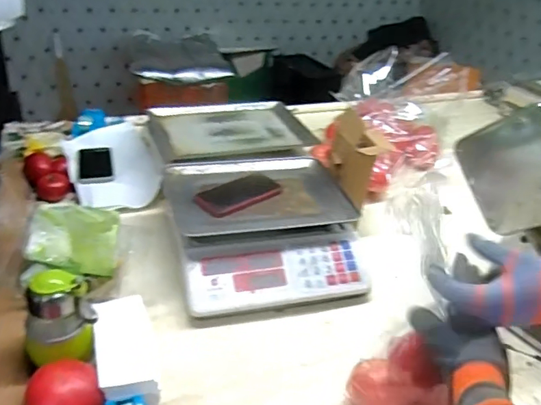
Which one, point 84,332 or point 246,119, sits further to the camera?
point 246,119

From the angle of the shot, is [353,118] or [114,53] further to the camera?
[114,53]

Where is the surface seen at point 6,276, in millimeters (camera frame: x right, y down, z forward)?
(-400, 113, 747)

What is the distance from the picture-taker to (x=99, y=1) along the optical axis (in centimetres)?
245.8

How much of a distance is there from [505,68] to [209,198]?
2.296 m

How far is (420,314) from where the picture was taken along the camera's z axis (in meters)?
0.548

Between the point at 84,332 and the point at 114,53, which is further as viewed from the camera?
the point at 114,53

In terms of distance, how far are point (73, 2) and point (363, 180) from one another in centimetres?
212.7

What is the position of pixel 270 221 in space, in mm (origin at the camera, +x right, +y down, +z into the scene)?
(1, 33, 842)

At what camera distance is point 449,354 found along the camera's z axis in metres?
0.488

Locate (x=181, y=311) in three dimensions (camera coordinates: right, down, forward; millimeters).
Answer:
(-145, 177, 799)

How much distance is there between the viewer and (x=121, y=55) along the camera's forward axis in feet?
8.635

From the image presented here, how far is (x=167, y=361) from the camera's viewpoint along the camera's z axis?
70.1 cm

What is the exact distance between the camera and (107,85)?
2691mm

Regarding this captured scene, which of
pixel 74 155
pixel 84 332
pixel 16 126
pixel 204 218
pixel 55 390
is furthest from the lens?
pixel 16 126

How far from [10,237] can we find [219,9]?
7.107 ft

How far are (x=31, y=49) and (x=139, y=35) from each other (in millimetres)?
558

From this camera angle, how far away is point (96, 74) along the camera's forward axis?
104.17 inches

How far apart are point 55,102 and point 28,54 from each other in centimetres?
27.6

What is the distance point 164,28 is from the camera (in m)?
2.606

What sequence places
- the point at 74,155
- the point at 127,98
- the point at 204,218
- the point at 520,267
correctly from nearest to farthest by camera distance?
the point at 520,267
the point at 204,218
the point at 74,155
the point at 127,98

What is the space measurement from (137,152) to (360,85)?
55.6cm

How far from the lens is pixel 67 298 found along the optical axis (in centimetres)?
62.9
